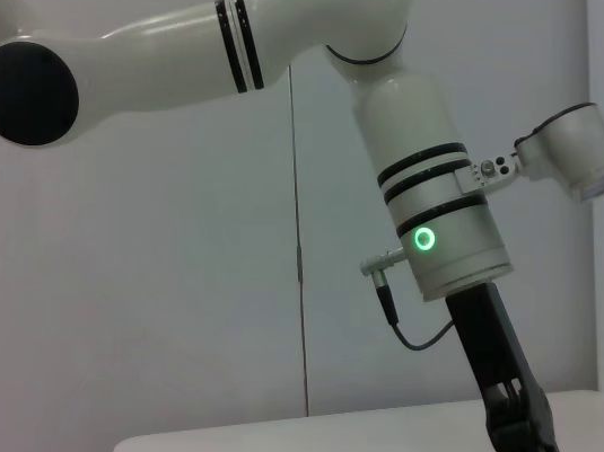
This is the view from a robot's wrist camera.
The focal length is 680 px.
* **distance from camera to the surface at column 199, row 83:** 397 mm
* **the surface at column 195, row 330 depth (from camera):** 808 mm
* **closer to camera (the surface at column 370, row 389 vs the surface at column 89, row 68):** the surface at column 89, row 68
* **camera depth of the surface at column 123, row 2:** 763 mm
* **the surface at column 536, row 226 depth (from camera):** 847 mm
* **the surface at column 595, row 99 depth (from camera):** 821 mm
* **d(the surface at column 199, row 83, the surface at column 195, row 330):** 465 mm
